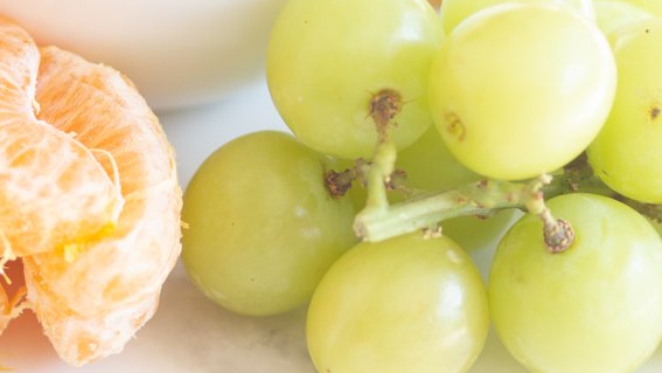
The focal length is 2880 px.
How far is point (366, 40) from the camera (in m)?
0.370
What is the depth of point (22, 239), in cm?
35.7
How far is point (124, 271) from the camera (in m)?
0.358
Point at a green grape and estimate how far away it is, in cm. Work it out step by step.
Position in the image: (583, 294)
Opposite edges: (523, 364), (645, 220)
Size in pixels = sqrt((645 - 523)^2 + (364 - 220)^2) = 189 px
Actual size ≈ 2.4 cm
Distance from the camera = focal length * actual size / size in pixels = 2880 * 2.4 / 189 = 36.6 cm
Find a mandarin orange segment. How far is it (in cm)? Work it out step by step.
Position in the image: (141, 233)
Opposite edges: (104, 354), (111, 70)
Size in pixels = sqrt((111 - 104)^2 + (354 - 70)^2) = 284 px
Actual size ≈ 3.6 cm
Distance from the camera = focal length * actual size / size in pixels = 2880 * 3.6 / 284 = 36.5 cm
